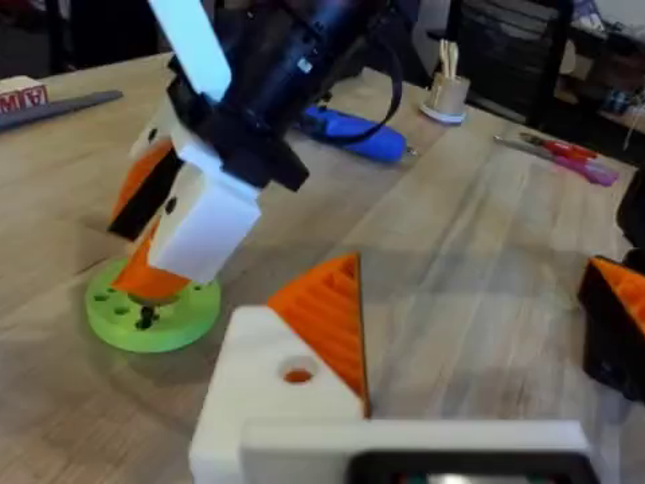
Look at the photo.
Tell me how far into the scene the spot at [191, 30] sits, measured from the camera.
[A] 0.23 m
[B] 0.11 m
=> A
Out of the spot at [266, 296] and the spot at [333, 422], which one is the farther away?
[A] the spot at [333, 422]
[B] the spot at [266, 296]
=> B
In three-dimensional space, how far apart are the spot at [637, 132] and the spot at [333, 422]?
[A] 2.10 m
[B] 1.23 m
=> A
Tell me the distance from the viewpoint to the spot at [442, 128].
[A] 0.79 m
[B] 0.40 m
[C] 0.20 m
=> A
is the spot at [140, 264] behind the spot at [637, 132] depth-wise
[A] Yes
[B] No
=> B
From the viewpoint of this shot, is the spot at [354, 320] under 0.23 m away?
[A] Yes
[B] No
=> A
